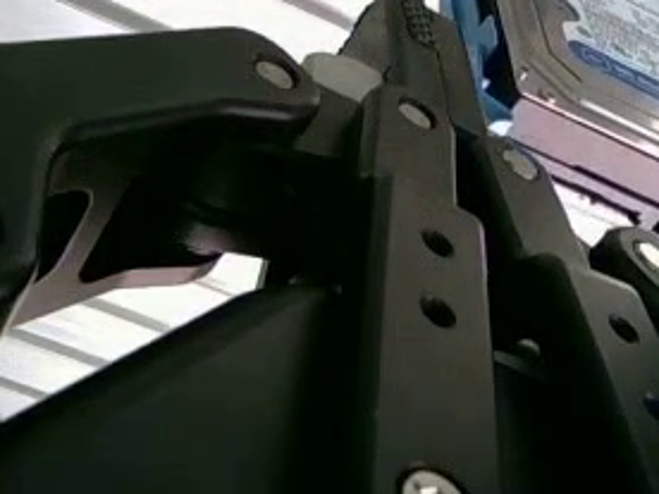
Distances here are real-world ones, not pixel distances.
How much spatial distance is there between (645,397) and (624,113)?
0.161 metres

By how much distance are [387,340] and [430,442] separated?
0.033 ft

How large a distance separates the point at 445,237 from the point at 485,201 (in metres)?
0.023

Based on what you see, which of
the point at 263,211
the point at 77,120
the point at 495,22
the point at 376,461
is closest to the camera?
the point at 376,461

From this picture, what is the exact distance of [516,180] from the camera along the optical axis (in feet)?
0.400

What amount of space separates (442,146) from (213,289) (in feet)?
1.204

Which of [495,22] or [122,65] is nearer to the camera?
[122,65]

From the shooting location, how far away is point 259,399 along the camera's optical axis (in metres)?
0.078

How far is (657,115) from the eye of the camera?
24.4 cm

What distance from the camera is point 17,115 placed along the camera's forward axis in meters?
0.087

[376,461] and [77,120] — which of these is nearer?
[376,461]

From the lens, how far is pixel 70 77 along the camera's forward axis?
9.5 cm

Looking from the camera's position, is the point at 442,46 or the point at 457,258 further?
the point at 442,46

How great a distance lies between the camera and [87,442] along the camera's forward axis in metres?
0.068

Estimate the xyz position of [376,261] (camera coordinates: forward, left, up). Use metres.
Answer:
(0.088, -0.004, -0.001)

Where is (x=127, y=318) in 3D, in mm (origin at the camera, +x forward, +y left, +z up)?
(486, 101, -35)

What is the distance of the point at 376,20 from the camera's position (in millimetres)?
150

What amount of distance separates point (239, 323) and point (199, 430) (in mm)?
14

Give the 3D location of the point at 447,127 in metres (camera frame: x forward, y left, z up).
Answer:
(0.121, -0.015, 0.015)

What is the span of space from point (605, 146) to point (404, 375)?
0.552 ft

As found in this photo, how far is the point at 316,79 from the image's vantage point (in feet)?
0.423

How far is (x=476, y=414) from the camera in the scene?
0.252 feet

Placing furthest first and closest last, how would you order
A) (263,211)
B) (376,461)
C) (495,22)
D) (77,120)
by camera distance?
(495,22) → (263,211) → (77,120) → (376,461)
